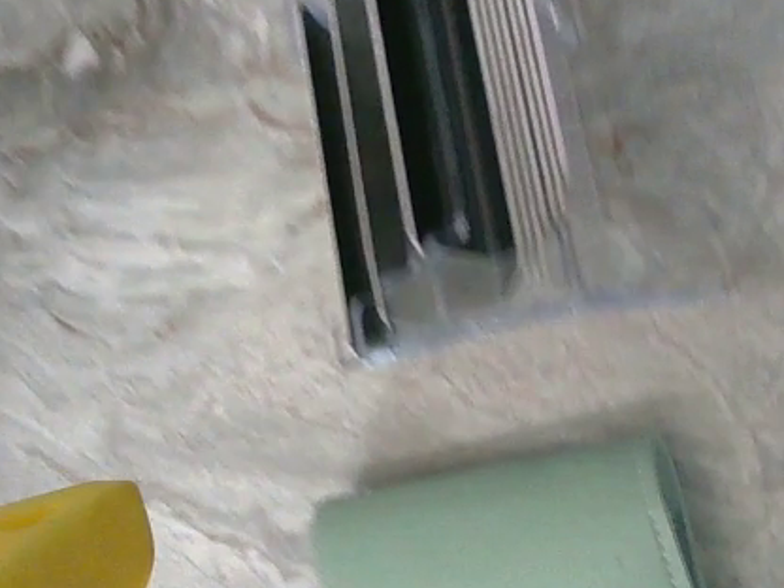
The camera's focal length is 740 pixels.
1. Shift needed to aim at the card holder located at x=519, y=571, excluding any forward motion?
Right: 0.6 centimeters; down: 7.8 centimeters.
2. How far is the card holder located at x=519, y=571 beyond where the jaws currently end, along the gripper axis?
~5.6 centimeters.
